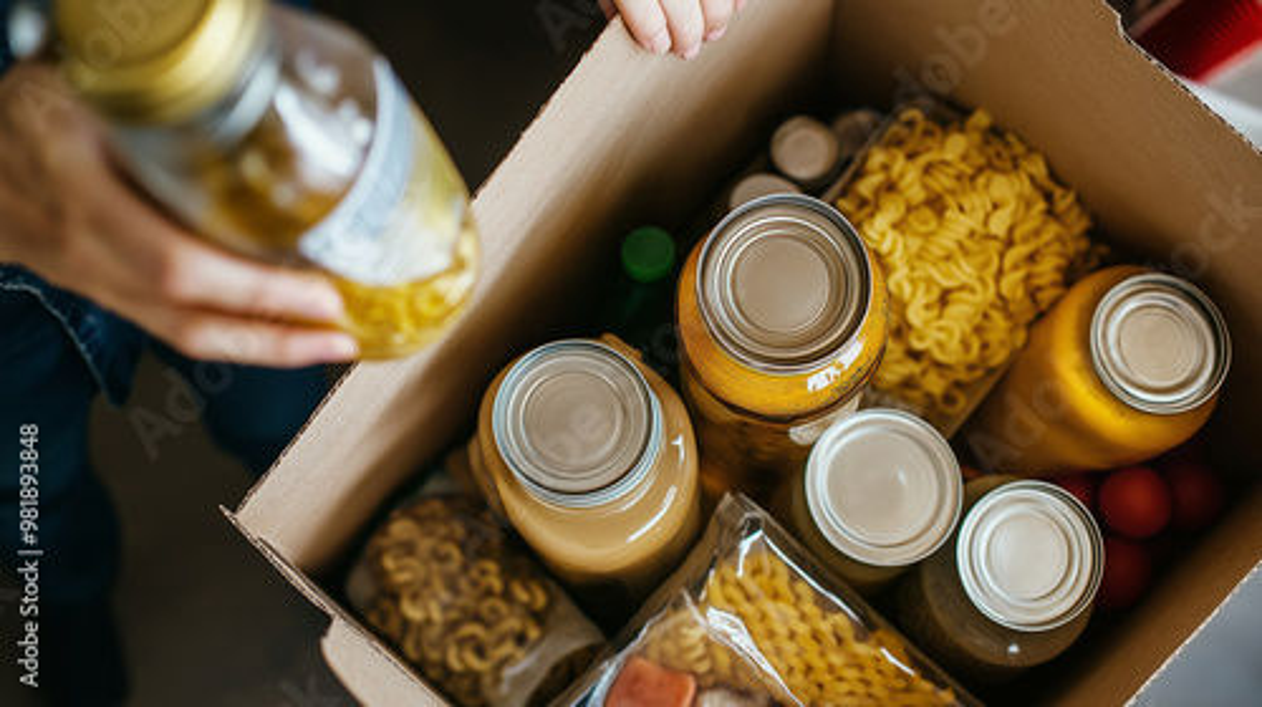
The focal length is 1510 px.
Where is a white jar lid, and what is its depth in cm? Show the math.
Pixel: (884, 488)
Edge pixels: (829, 427), (937, 546)
Apparent size = √((937 − 829)² + (546 − 427)²) = 161 px
Physical size ≈ 6.8 cm
Depth = focal length × physical size / apparent size = 1510 × 6.8 / 161 = 63.8 cm
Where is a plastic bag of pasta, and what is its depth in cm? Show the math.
Pixel: (960, 251)
Edge pixels: (947, 435), (962, 117)
Apparent size = √((962 − 947)² + (435 − 117)²) = 318 px
Physical size ≈ 15.2 cm
Depth = focal length × physical size / apparent size = 1510 × 15.2 / 318 = 72.2 cm
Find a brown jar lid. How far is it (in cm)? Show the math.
Pixel: (783, 284)
Edge pixels: (758, 369), (808, 198)
Apparent size = √((808 − 758)² + (369 − 198)²) = 178 px
Physical size ≈ 7.2 cm
Depth = focal length × physical size / apparent size = 1510 × 7.2 / 178 = 61.1 cm
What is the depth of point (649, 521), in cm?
63.6
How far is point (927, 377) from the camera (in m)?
0.724
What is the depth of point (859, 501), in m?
0.641
